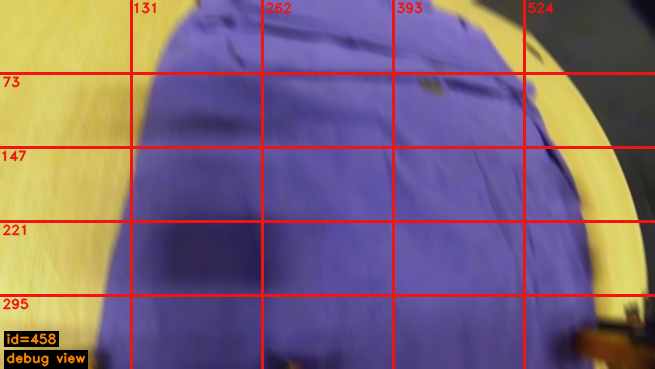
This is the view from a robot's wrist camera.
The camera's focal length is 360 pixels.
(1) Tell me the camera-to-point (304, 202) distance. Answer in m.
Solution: 0.201 m
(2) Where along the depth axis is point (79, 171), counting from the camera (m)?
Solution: 0.173 m
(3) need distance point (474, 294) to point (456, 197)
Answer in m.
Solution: 0.079 m
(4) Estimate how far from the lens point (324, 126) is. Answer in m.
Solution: 0.240 m
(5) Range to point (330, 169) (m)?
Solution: 0.221 m
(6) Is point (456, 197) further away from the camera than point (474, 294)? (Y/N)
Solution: Y
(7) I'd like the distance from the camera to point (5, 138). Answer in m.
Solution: 0.164 m
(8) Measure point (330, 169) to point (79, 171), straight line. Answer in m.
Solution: 0.158 m
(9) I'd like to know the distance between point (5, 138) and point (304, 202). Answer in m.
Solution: 0.213 m
